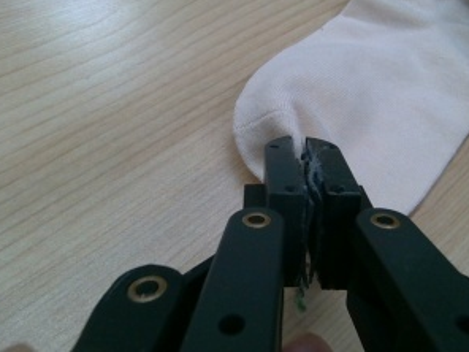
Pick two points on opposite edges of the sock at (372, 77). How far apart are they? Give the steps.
Actual size ~ 8.1 cm
Opposite edges: (320, 30), (454, 151)
Size in pixels = sqrt((454 - 320)**2 + (151 - 30)**2) = 181 px
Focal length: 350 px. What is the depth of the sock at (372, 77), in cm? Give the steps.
Distance from the camera = focal length * actual size / size in pixels = 350 * 8.1 / 181 = 15.7 cm
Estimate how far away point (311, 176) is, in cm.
8.9
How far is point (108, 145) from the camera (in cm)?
12.2
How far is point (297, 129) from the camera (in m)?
0.110
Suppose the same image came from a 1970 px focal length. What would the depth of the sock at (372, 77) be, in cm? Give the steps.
Distance from the camera = focal length * actual size / size in pixels = 1970 * 8.1 / 181 = 88.2 cm
